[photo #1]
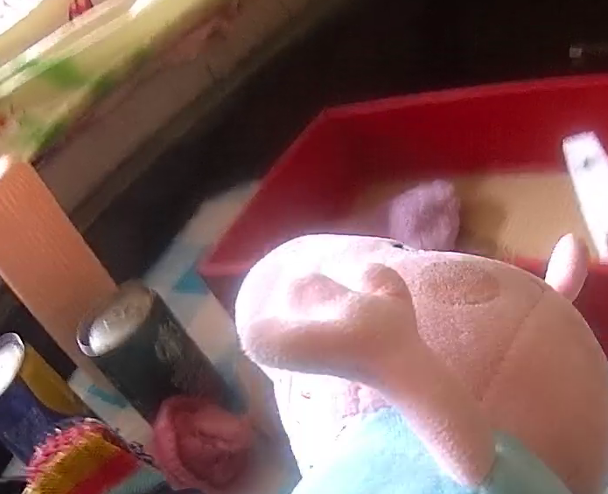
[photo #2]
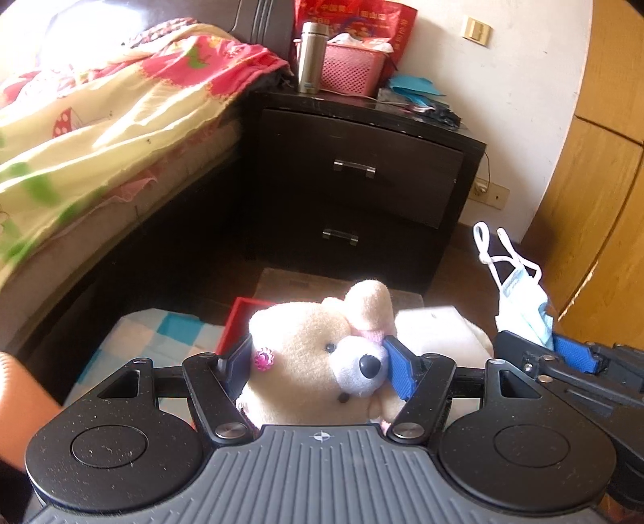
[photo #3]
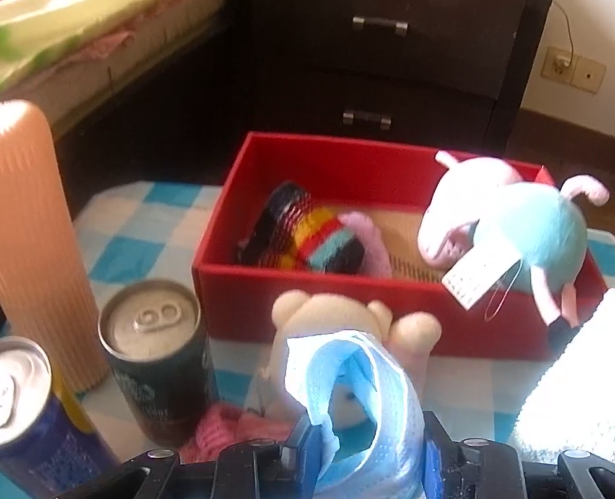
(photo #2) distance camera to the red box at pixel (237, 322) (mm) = 295
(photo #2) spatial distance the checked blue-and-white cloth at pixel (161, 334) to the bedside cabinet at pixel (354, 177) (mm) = 499
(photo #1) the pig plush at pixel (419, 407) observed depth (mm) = 84
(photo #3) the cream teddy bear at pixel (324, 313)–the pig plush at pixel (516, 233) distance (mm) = 122
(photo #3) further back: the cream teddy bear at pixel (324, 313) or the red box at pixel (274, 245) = red box
